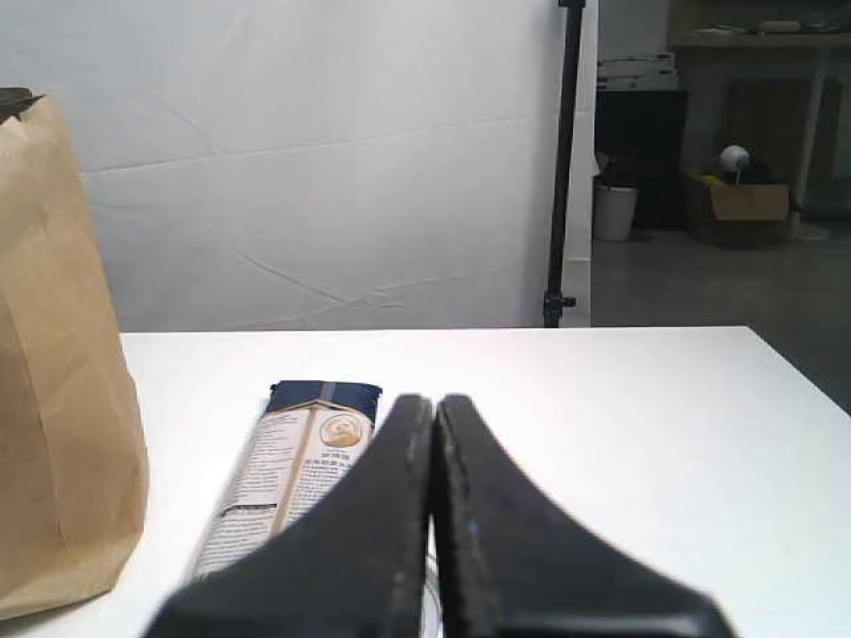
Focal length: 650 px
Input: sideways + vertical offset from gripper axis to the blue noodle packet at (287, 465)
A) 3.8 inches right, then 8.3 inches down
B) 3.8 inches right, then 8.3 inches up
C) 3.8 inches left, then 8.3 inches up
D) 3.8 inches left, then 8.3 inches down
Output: D
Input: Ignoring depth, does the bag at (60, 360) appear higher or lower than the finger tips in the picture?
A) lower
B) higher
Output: B
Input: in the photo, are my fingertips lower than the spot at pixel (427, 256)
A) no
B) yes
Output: B
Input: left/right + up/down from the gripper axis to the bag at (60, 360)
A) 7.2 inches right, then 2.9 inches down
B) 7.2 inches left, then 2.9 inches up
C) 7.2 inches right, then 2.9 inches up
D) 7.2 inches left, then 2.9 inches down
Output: D
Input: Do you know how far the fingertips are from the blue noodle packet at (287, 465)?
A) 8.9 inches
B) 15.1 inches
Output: B
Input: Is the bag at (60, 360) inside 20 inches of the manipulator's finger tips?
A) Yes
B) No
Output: A
